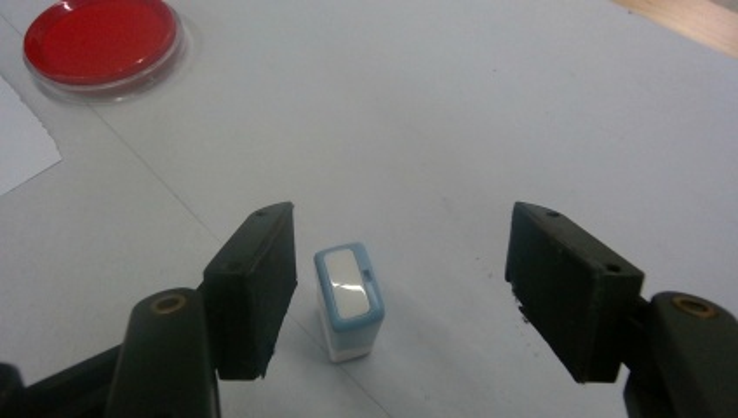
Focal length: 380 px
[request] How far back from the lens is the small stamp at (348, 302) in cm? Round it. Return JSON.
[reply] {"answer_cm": 10}
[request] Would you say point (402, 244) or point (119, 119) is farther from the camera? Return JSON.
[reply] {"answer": "point (119, 119)"}
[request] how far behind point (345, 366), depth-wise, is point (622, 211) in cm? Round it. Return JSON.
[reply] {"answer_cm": 4}
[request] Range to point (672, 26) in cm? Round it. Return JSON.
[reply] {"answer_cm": 28}
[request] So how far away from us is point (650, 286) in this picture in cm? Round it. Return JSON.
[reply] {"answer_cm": 17}
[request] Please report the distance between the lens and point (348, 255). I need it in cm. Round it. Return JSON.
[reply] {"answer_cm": 10}
